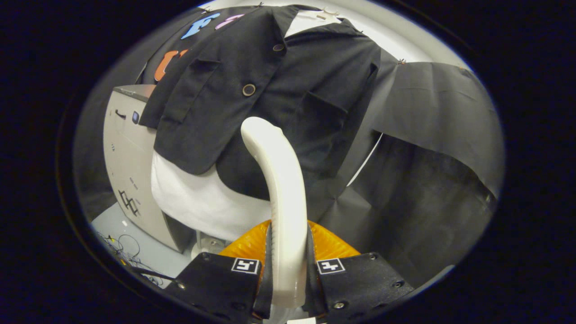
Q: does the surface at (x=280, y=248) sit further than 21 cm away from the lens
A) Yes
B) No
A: B)
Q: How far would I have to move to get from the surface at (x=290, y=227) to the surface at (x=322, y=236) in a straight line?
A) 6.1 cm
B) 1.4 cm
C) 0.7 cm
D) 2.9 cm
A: D)
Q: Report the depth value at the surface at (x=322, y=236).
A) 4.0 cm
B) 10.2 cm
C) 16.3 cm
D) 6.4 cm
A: B)
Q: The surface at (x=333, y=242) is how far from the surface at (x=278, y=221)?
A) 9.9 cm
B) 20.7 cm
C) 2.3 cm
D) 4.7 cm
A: D)
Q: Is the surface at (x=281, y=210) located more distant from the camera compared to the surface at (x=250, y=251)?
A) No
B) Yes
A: B)
